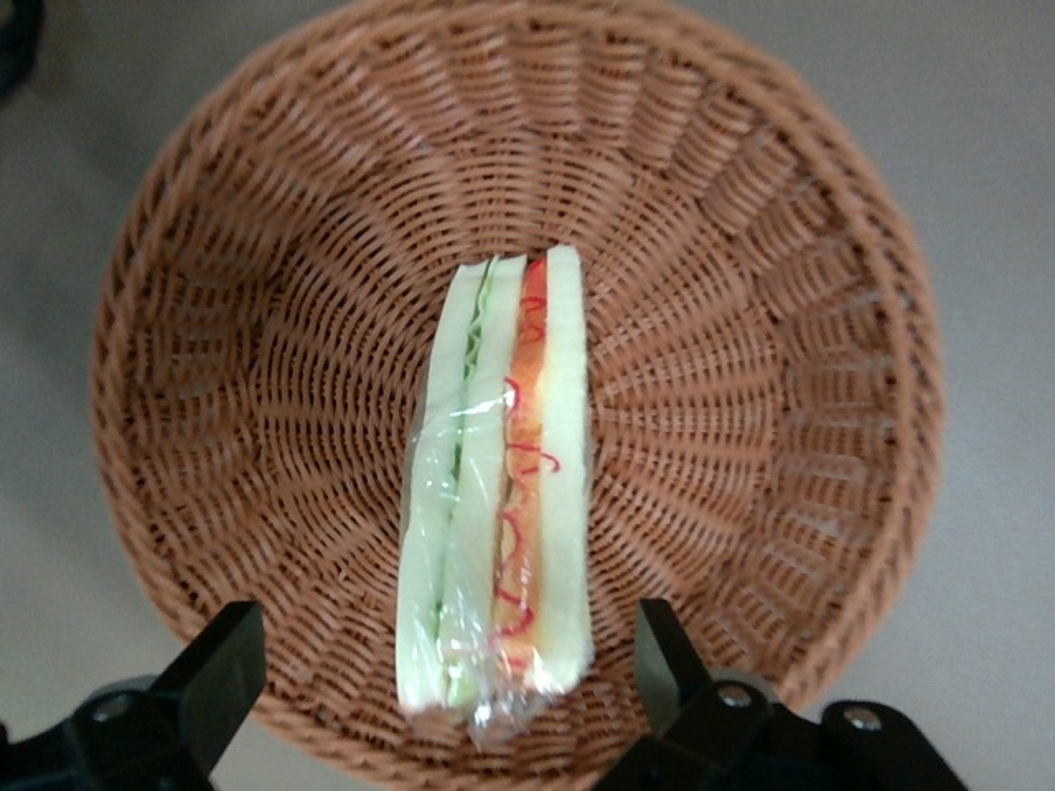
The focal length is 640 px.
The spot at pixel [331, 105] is 4 centimetres above the work surface.
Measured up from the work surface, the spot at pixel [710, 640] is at 3 centimetres.
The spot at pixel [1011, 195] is 0 centimetres above the work surface.
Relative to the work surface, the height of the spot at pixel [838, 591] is 5 centimetres.
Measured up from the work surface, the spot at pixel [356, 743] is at 5 centimetres.
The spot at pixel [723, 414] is 2 centimetres above the work surface.
